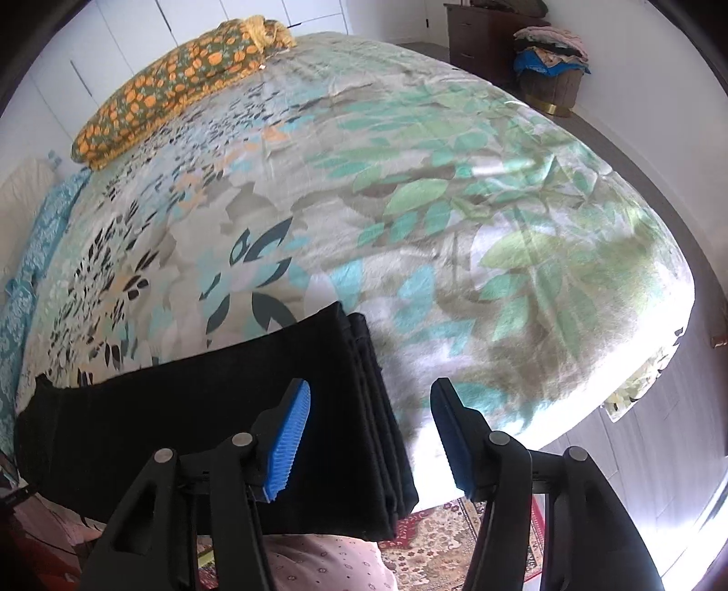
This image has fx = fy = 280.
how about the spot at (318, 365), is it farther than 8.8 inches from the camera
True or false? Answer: False.
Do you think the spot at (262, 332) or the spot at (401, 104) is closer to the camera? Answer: The spot at (262, 332).
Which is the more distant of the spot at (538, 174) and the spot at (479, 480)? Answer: The spot at (538, 174).
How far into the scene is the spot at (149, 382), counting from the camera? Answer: 7.7 inches.
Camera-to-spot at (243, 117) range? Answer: 16.6 inches.
